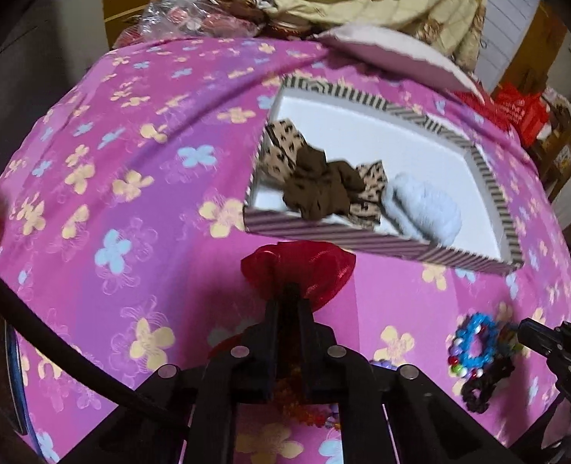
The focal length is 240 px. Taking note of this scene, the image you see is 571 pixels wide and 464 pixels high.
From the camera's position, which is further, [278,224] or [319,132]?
[319,132]

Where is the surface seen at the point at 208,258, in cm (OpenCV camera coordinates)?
(-5.8, 2.0, 17.1)

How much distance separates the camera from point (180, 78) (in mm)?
314

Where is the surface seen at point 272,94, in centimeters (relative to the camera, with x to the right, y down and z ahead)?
(-2.0, -19.9, 29.9)

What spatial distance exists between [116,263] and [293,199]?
0.151 metres

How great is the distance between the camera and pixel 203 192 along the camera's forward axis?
7.91 inches

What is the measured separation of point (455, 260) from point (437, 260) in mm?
20

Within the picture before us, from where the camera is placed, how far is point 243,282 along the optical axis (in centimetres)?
16.6

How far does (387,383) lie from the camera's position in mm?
61

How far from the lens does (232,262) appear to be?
17.3cm

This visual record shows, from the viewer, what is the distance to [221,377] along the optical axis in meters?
0.063

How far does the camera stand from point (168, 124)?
22.2 cm

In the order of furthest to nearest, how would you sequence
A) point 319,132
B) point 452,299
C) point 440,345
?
1. point 319,132
2. point 452,299
3. point 440,345

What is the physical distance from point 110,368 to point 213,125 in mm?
266

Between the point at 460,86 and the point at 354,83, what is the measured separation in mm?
321

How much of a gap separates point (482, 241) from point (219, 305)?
1.019 ft

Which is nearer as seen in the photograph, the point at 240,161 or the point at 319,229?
the point at 319,229

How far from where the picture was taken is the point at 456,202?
24.8cm

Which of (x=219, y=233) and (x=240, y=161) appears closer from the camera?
(x=219, y=233)

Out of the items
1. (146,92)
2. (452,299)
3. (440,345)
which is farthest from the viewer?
(146,92)

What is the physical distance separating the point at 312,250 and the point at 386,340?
0.102 metres

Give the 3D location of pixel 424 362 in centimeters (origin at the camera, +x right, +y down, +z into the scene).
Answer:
(11.7, 10.8, 14.9)

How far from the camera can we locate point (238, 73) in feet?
1.089
